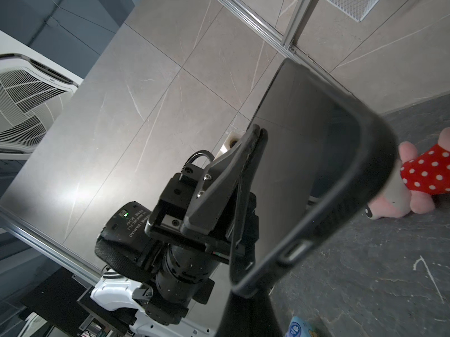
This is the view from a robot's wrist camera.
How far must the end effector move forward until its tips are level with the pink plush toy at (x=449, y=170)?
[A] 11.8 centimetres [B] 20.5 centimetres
[B] 20.5 centimetres
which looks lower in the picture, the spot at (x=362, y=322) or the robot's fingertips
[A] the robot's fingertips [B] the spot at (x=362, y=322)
[B] the spot at (x=362, y=322)
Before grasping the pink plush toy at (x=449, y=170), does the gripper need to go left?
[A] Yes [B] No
[B] No
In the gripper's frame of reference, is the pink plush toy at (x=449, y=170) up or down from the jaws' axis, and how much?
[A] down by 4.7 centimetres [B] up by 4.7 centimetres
[A] down by 4.7 centimetres
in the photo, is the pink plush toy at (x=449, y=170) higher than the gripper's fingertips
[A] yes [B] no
[A] yes
